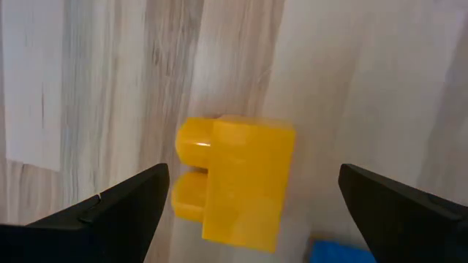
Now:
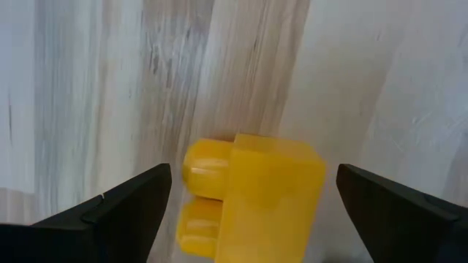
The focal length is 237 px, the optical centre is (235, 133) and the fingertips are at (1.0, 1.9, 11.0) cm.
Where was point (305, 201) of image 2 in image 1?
[278, 167]
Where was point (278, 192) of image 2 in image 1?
[254, 160]
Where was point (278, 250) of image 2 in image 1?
[257, 213]
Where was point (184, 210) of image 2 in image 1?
[179, 182]
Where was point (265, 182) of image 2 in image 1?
[243, 151]
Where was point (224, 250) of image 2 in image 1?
[211, 214]
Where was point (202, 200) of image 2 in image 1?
[191, 172]
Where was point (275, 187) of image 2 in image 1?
[252, 155]
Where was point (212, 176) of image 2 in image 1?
[199, 148]
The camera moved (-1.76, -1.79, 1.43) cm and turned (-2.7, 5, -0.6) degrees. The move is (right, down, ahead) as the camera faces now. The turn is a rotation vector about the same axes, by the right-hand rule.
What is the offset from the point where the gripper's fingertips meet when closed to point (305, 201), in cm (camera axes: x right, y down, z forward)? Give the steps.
Same point in image 1: (278, 167)
Lens distortion: small
Without the rotation = (278, 167) rotated by (2.7, -5, 0.6) degrees = (256, 156)
Shift in x = 256 - 305 = -49 px
Pixels from centre = 256 - 235 = 21 px
Depth = (focal length * move right - pixels from centre * move ahead) / shift = (237 * (-1.76) - 21 * 1.43) / (-49) = (-417.12 - 30.03) / (-49) = -447.15 / (-49) = 9.1 cm
Right of the camera = (x - centre x) * depth / focal length = (305 - 235) * 9.1 / 237 = 2.7 cm
Down from the camera = (y - centre y) * depth / focal length = (201 - 133) * 9.1 / 237 = 2.6 cm
Offset = (right, down, depth) - fingertips = (2.7, 2.6, 9.1) - (1.0, 1.9, 11.0) = (1.7, 0.7, -1.9) cm
Would the fingertips close on that exact spot? yes
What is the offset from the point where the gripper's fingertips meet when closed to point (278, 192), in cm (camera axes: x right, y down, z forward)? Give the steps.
Same point in image 1: (254, 160)
Lens distortion: small
Without the rotation = (254, 160) rotated by (2.7, -5, 0.6) degrees = (233, 149)
Shift in x = 233 - 278 = -45 px
Pixels from centre = 233 - 235 = -2 px
Depth = (focal length * move right - pixels from centre * move ahead) / shift = (237 * (-1.76) - (-2) * 1.43) / (-45) = (-417.12 - (-2.86)) / (-45) = -414.26 / (-45) = 9.2 cm
Right of the camera = (x - centre x) * depth / focal length = (278 - 235) * 9.2 / 237 = 1.7 cm
Down from the camera = (y - centre y) * depth / focal length = (192 - 133) * 9.2 / 237 = 2.3 cm
Offset = (right, down, depth) - fingertips = (1.7, 2.3, 9.2) - (1.0, 1.9, 11.0) = (0.7, 0.4, -1.8) cm
Would the fingertips close on that exact spot? yes
